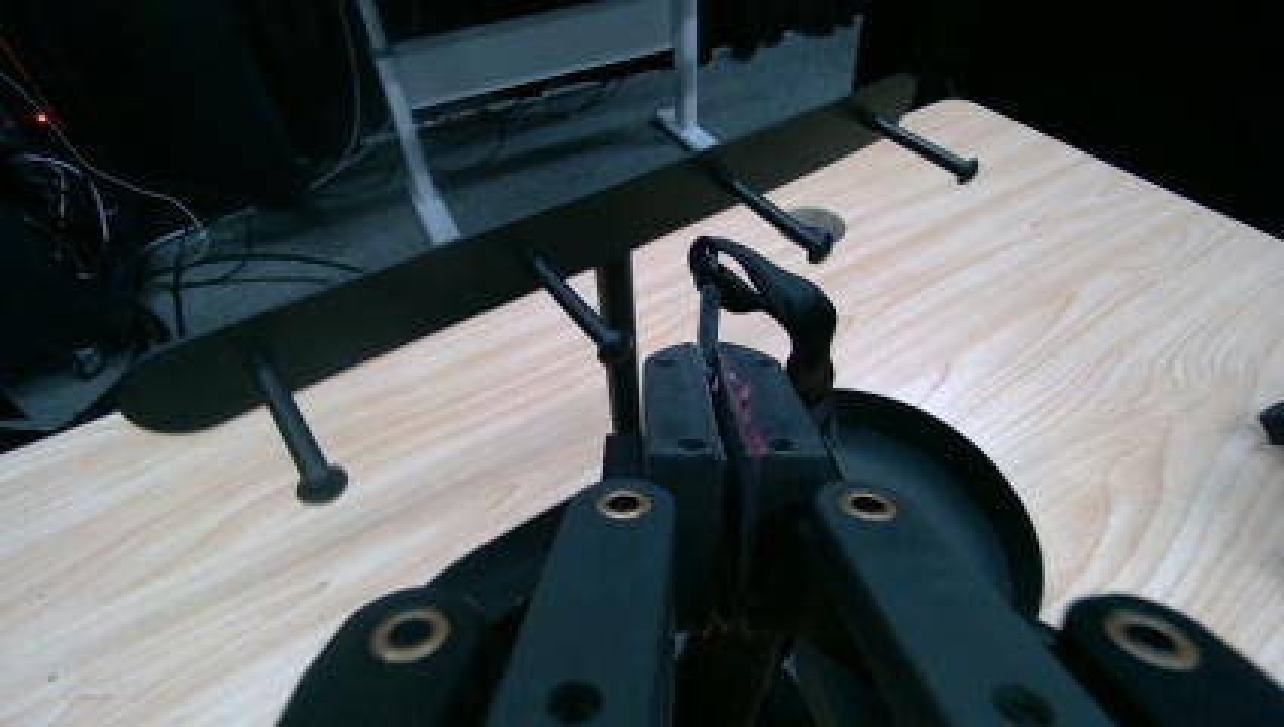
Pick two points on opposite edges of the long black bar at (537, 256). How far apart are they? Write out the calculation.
Real size ≈ 22.3 cm
Opposite edges: (122, 411), (869, 133)
Size in pixels = sqrt((869 - 122)^2 + (411 - 133)^2) = 797 px
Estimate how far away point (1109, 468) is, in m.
0.330
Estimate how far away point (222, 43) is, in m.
1.187
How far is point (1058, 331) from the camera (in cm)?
39.6
